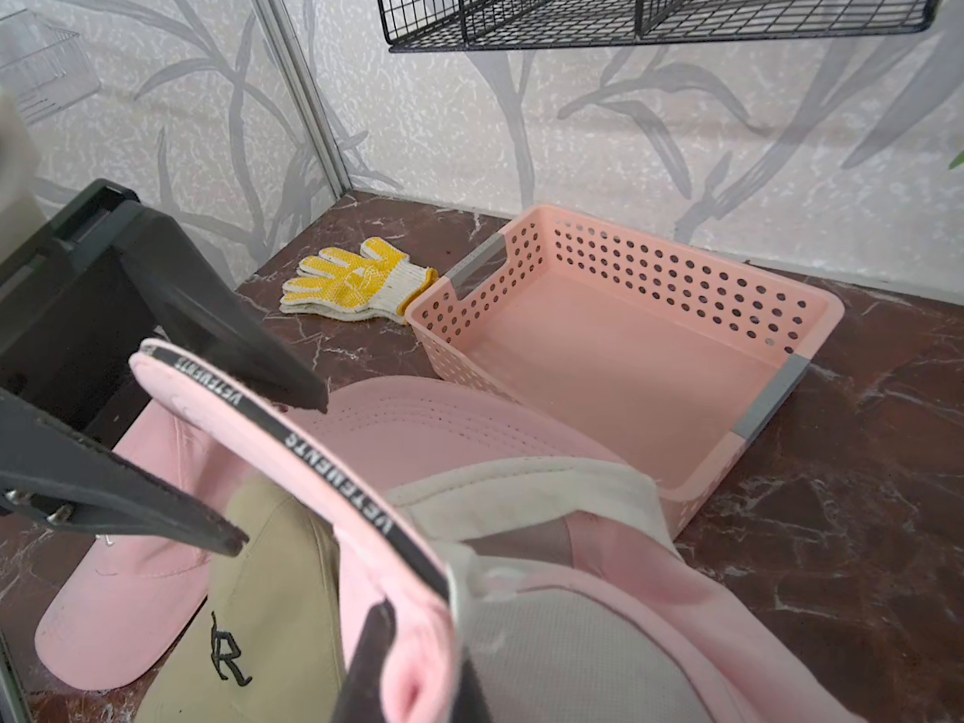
the baseball cap located at (235, 708) separation from fingertips (cm) ... 36
